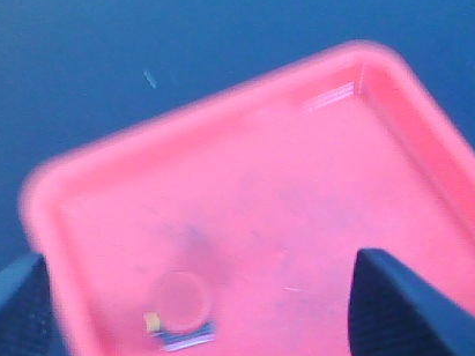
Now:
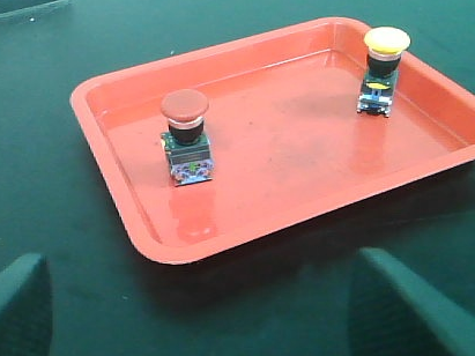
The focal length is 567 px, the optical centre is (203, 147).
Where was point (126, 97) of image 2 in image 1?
[97, 186]
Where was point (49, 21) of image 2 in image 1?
out of view
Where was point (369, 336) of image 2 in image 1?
on the gripper
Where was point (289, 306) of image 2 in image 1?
out of view
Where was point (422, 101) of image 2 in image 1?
[466, 208]
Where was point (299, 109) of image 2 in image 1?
[315, 207]
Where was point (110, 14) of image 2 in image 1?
out of view
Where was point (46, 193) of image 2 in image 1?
out of view
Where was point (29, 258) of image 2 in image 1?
on the gripper
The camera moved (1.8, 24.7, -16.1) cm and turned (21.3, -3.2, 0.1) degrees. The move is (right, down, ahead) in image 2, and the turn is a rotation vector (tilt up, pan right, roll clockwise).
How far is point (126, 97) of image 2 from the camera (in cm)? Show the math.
Match in image 1: (97, 186)
Lens distortion: small
Without the rotation = (97, 186) rotated by (-21.3, 3.2, -0.1) degrees = (121, 413)
Parallax in y = 413 - 97 = 316 px
Pixels from centre = 413 - 147 = 266 px
Depth = (focal length * move down - pixels from centre * move ahead) / parallax = (567 * 24.7 - 266 * (-16.1)) / 316 = (14004.9 - (-4282.6)) / 316 = 18287.5 / 316 = 57.9 cm
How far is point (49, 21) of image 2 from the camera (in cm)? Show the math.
Match in image 1: out of view, so can't triangulate
Estimated depth ~ 75.8 cm
